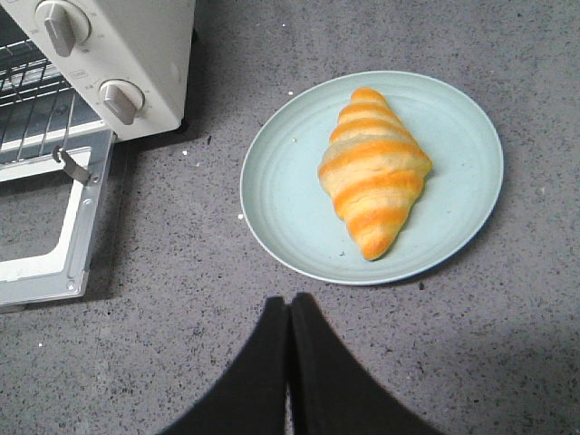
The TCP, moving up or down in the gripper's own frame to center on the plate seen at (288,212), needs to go 6 centimeters down.
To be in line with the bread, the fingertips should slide 6 centimeters to the right.
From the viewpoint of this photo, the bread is 32 centimeters away.
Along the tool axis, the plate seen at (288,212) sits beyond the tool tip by 25 centimeters.
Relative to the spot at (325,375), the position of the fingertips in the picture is higher.
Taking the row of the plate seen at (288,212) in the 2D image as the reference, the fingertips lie below it.
